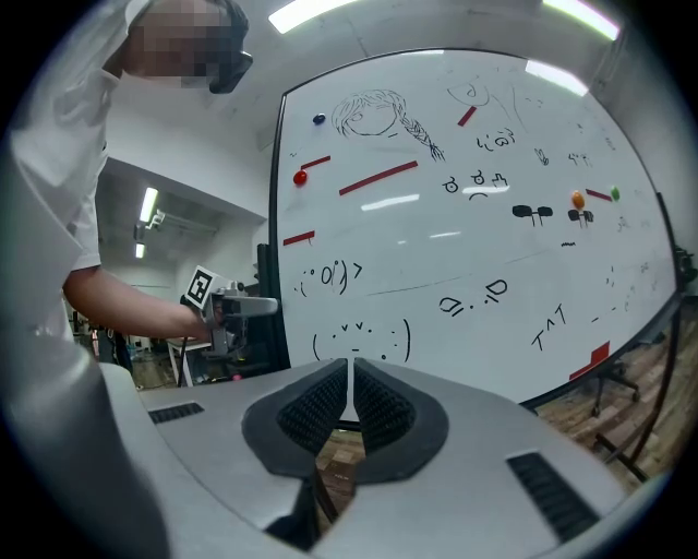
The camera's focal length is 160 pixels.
depth at the spot at pixel 334,293	0.288 metres
nearest pick (the spot at pixel 428,207, the spot at pixel 354,201)	the spot at pixel 428,207
the spot at pixel 333,189 depth value	0.302 metres
the spot at pixel 492,300 depth from viewpoint	0.195 metres
greater camera distance (the spot at pixel 241,180, the spot at pixel 434,252)	the spot at pixel 241,180
Euclidean the spot at pixel 354,201–the spot at pixel 333,189	0.059 metres
the spot at pixel 434,252 to the spot at pixel 241,180 straight line	2.260 metres
